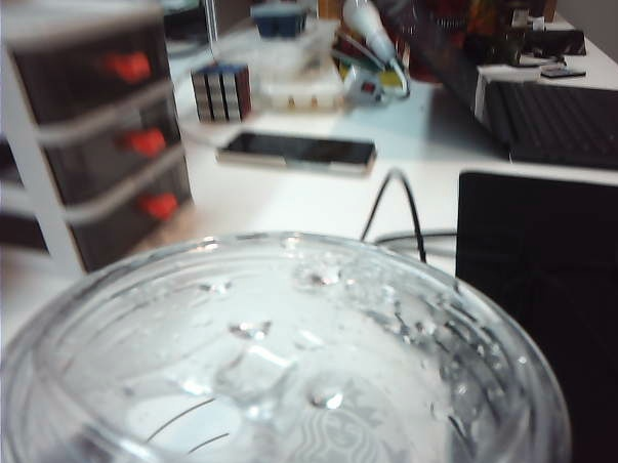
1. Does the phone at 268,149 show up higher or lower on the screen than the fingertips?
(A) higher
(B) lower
(A) higher
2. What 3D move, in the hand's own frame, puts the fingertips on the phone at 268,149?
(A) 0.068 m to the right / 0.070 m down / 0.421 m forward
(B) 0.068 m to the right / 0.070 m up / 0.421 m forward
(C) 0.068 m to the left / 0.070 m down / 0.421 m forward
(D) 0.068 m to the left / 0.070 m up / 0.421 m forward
(C) 0.068 m to the left / 0.070 m down / 0.421 m forward
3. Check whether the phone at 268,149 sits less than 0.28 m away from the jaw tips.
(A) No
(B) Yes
(A) No
